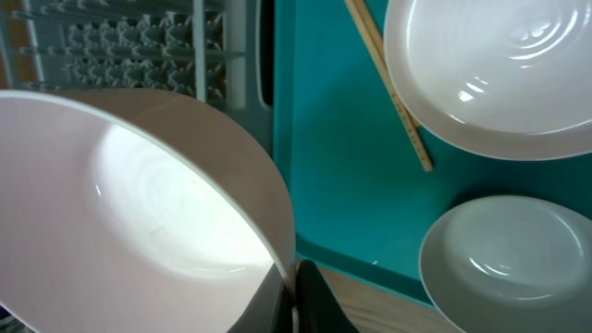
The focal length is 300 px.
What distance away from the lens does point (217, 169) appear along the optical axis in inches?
2.90

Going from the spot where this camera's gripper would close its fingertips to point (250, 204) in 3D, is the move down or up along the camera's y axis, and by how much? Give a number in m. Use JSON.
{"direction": "up", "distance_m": 0.025}

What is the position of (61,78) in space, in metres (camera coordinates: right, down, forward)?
(-0.415, -0.156, 0.532)

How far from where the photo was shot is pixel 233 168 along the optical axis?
0.080 meters

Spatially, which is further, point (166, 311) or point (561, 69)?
point (561, 69)

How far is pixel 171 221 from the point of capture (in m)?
0.136

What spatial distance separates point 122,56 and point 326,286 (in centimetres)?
50.1

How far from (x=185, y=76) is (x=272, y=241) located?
0.359m

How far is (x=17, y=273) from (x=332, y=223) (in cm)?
26.3

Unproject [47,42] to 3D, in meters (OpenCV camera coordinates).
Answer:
(-0.425, -0.213, 0.514)

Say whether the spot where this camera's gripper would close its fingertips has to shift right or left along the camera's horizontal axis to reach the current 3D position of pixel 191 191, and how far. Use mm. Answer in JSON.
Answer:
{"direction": "left", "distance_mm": 42}

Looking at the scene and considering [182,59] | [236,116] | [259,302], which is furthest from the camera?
[182,59]

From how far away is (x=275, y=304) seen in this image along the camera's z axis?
6.5 centimetres

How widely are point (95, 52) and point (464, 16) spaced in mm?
523

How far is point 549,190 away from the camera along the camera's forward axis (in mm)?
218

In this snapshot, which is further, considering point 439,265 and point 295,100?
point 295,100

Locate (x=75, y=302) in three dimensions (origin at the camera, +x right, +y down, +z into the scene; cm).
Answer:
(-9.1, 5.7, 12.4)

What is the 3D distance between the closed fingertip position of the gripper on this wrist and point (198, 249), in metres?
0.062

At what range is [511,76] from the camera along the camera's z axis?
0.698ft

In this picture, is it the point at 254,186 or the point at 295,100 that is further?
the point at 295,100

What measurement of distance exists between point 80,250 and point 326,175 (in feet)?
0.758

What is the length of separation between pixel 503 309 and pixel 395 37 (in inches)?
9.24

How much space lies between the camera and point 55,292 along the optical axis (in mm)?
120

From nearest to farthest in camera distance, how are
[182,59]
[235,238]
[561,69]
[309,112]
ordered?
[235,238]
[561,69]
[309,112]
[182,59]

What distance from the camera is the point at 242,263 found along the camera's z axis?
0.136 metres

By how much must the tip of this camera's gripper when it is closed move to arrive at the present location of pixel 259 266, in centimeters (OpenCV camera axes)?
(-1.5, 1.0, 3.8)

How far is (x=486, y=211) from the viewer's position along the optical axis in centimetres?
23.6
